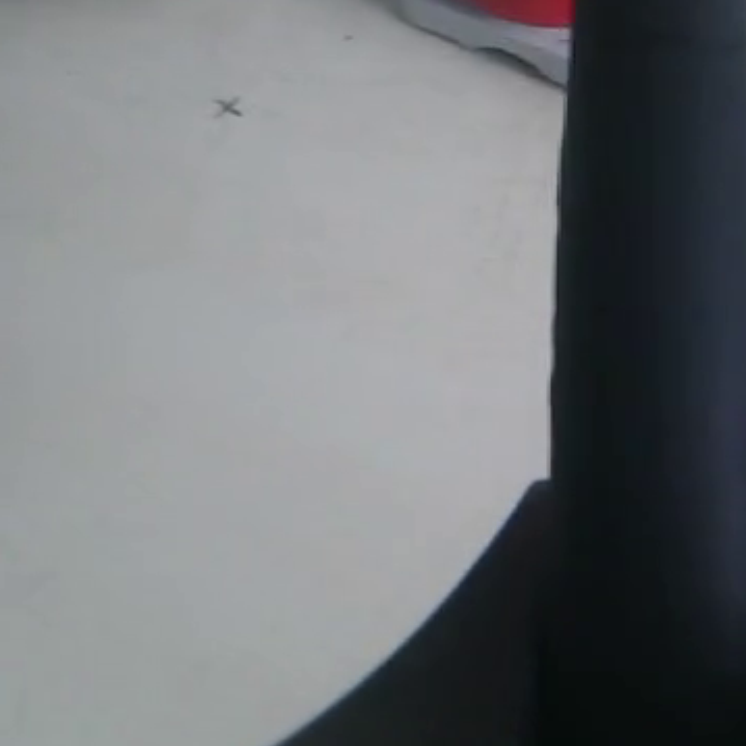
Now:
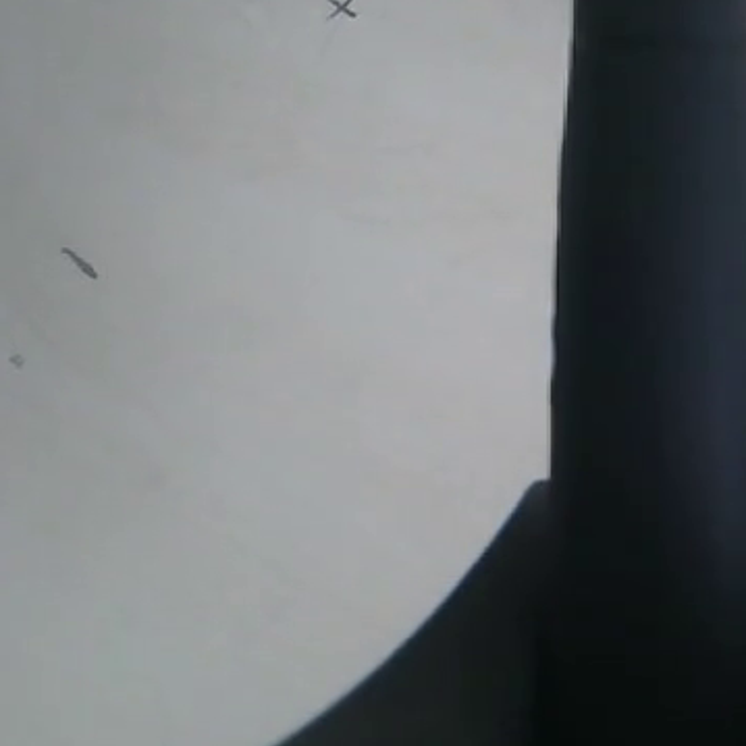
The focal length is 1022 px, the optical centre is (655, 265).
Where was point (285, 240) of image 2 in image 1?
[179, 326]
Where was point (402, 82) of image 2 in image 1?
[291, 174]
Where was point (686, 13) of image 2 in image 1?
moved
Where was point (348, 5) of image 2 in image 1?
[234, 105]
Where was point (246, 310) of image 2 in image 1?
[140, 396]
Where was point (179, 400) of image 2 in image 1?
[73, 487]
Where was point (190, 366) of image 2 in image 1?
[83, 454]
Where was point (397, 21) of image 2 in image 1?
[285, 119]
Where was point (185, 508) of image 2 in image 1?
[82, 593]
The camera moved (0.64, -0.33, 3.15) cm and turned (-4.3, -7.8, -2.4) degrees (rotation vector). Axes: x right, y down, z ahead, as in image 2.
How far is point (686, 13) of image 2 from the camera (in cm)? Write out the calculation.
In image 1: it moved, so can't triangulate
Depth ≈ 9.5 cm
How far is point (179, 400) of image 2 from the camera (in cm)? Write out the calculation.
In image 1: (73, 487)
Lens distortion: too large to triangulate
Depth ≈ 28.8 cm
